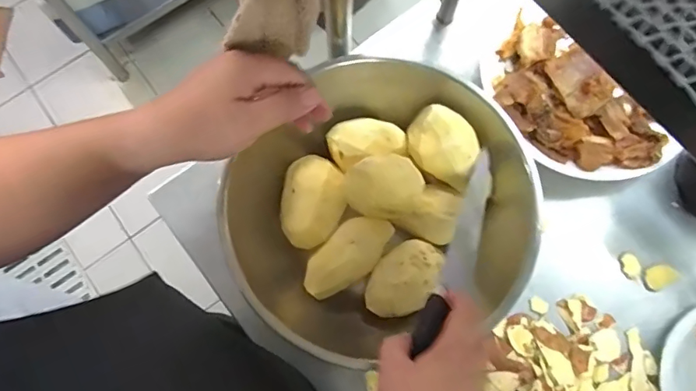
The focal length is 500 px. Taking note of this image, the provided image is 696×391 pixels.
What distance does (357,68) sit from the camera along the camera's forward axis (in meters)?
0.53

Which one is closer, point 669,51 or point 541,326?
point 669,51

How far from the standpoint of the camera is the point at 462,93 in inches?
21.49

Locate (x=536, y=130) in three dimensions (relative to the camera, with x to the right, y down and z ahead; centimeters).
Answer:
(21.9, -7.6, 57.7)

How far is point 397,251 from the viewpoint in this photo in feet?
1.73

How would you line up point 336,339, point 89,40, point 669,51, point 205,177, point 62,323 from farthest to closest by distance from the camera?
point 89,40 > point 205,177 > point 336,339 > point 62,323 > point 669,51

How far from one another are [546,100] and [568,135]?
0.159 feet

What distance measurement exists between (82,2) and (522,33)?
1.29 metres

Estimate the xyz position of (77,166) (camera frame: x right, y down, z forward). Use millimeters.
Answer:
(-199, -21, 365)

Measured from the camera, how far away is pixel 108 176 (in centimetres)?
37.8

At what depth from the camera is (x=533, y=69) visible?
619 millimetres

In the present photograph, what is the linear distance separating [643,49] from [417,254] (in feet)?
1.14

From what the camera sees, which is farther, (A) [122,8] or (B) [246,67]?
(A) [122,8]

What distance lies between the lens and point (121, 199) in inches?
23.07

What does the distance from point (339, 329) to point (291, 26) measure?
1.017ft

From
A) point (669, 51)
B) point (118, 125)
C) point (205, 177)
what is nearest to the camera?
point (669, 51)

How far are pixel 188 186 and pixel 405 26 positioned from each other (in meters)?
0.36

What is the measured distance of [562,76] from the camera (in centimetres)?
60.1

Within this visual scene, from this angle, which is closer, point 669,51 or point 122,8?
point 669,51

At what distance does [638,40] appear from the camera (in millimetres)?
198

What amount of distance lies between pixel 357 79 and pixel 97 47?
1285 millimetres

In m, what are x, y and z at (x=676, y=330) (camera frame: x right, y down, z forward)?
(0.368, 0.151, 0.556)

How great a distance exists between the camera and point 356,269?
516mm
